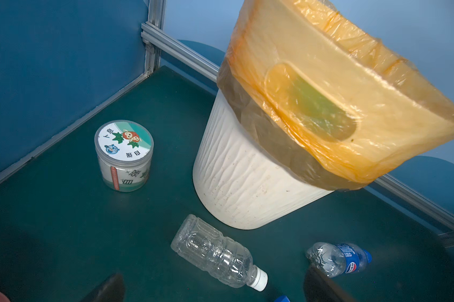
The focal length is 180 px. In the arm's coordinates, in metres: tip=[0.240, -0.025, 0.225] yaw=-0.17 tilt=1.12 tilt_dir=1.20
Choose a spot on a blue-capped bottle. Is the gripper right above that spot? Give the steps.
Blue-capped bottle: pixel (338, 258)
Going straight down, the gripper lands at: (154, 294)
Error right in the picture ≈ 0.324 m
Error up in the picture ≈ 0.056 m
Picture right, in the arm's axes = (cos(yaw), sin(yaw)) = (cos(-0.17), sin(-0.17)) = (0.986, -0.169)
Picture up, in the arm's axes = (-sin(yaw), cos(yaw)) = (0.169, 0.986)
Move = error right × picture right + error up × picture up = 0.324 × (0.986, -0.169) + 0.056 × (0.169, 0.986) = (0.329, 0.000) m
Target = tip + move = (0.240, -0.025) + (0.329, 0.000) = (0.569, -0.025) m
Distance to move = √(0.329² + 0.000²) = 0.329 m
Lined up (within 0.02 m)? 0.329 ≥ 0.02, so no
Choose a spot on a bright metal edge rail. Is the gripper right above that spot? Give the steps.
Bright metal edge rail: pixel (50, 143)
Going straight down, the gripper lands at: (154, 294)
Error right in the picture ≈ -0.226 m
Error up in the picture ≈ 0.220 m
Picture right, in the arm's axes = (cos(yaw), sin(yaw)) = (cos(-0.17), sin(-0.17)) = (0.986, -0.169)
Picture up, in the arm's axes = (-sin(yaw), cos(yaw)) = (0.169, 0.986)
Move = error right × picture right + error up × picture up = -0.226 × (0.986, -0.169) + 0.220 × (0.169, 0.986) = (-0.186, 0.255) m
Target = tip + move = (0.240, -0.025) + (-0.186, 0.255) = (0.054, 0.230) m
Distance to move = √((-0.186)² + 0.255²) = 0.316 m
Lined up (within 0.02 m)? 0.316 ≥ 0.02, so no
